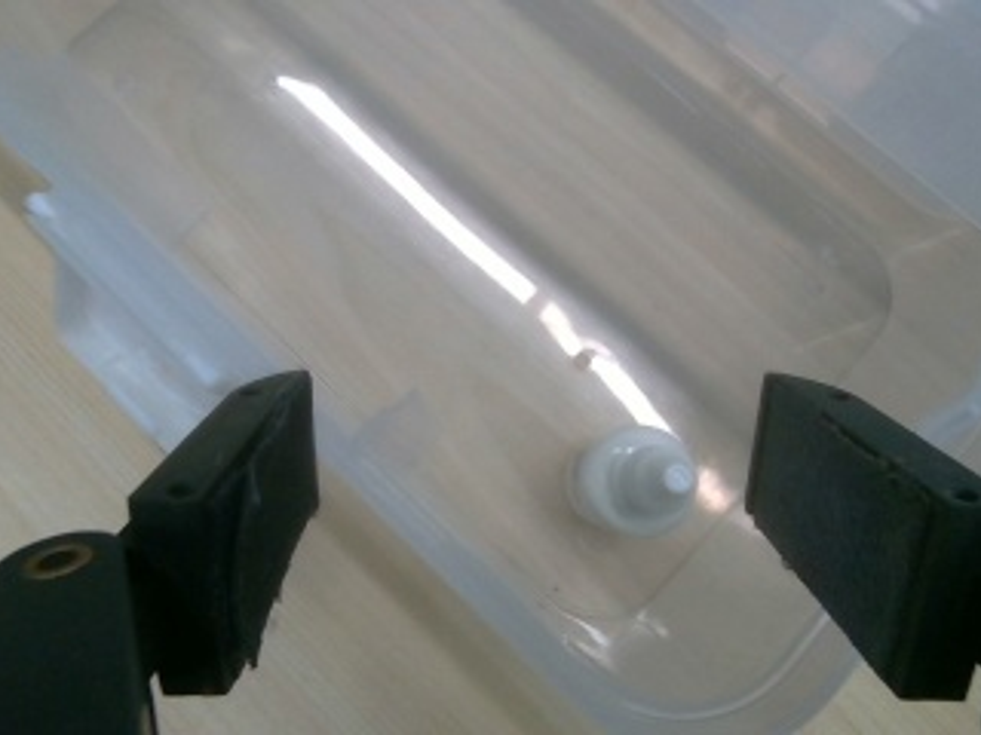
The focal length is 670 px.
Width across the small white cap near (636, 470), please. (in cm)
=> I'd say 4.0 cm.
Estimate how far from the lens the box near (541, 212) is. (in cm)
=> It's roughly 24.9 cm from the lens.
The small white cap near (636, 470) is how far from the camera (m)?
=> Roughly 0.229 m from the viewpoint.
